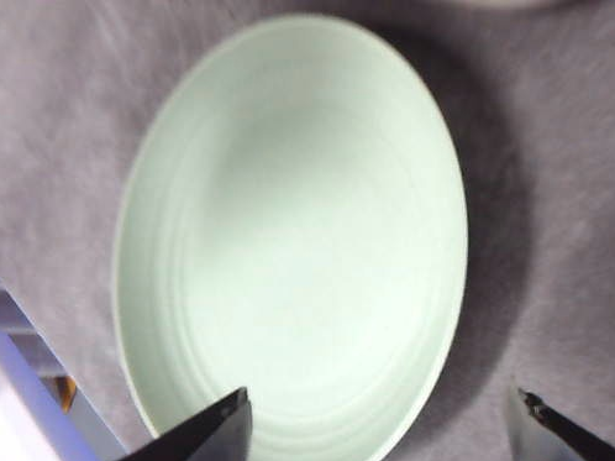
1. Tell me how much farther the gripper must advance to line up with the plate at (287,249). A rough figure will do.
Estimated 14 centimetres.
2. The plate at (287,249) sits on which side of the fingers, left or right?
The answer is left.
